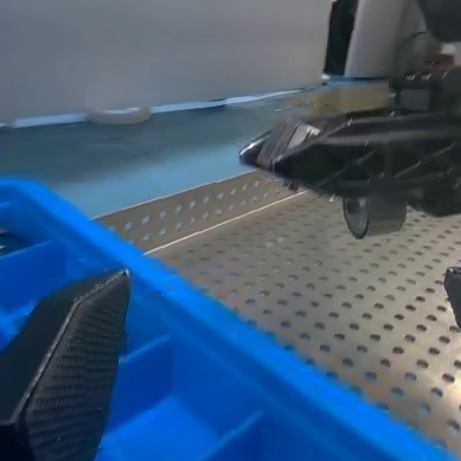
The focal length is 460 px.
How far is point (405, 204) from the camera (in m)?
0.21
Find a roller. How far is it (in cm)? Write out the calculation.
Pixel: (376, 212)
Opposite edges: (346, 219), (406, 213)
Size in pixels = sqrt((406 - 346)**2 + (219 - 213)**2) = 60 px
Physical size ~ 2.9 cm
Distance from the camera = focal length * physical size / size in pixels = 460 * 2.9 / 60 = 22.2 cm
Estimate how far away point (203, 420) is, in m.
0.20
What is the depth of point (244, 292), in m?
0.31
